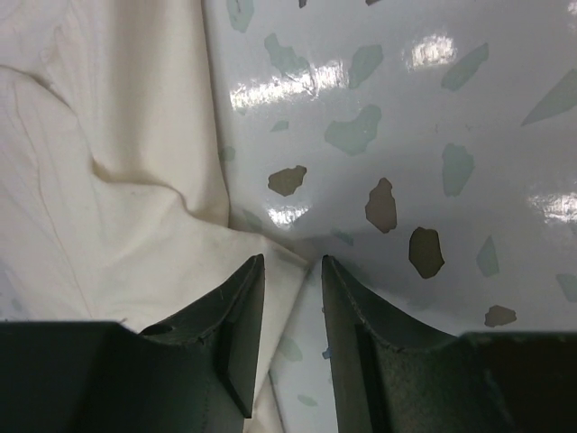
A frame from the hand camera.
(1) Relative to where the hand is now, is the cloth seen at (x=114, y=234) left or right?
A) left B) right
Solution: A
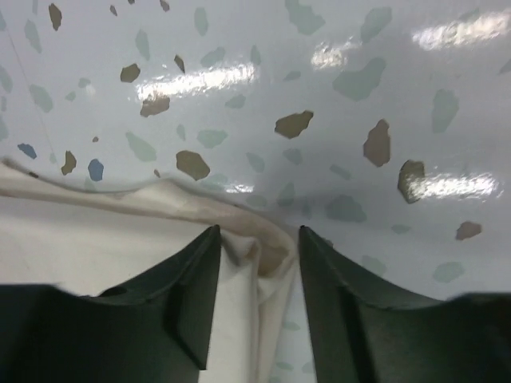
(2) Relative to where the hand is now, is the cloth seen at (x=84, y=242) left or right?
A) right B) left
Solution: B
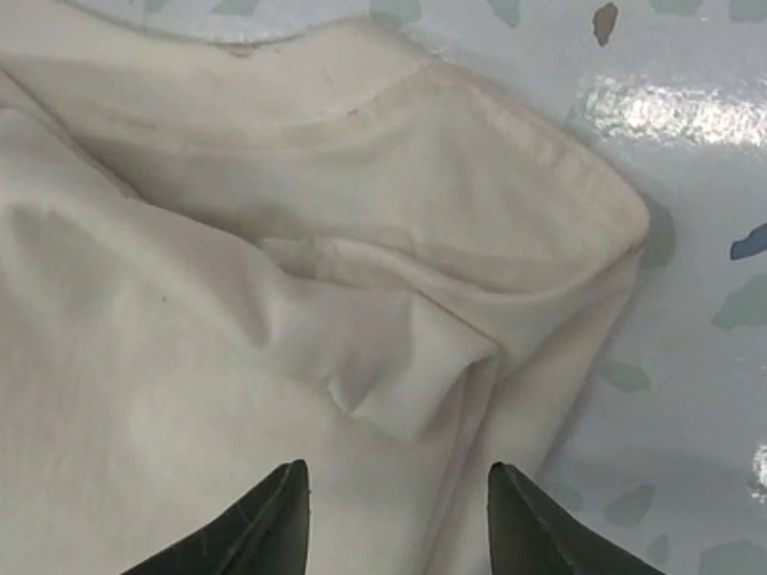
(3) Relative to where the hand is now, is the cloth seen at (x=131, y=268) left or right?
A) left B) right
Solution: A
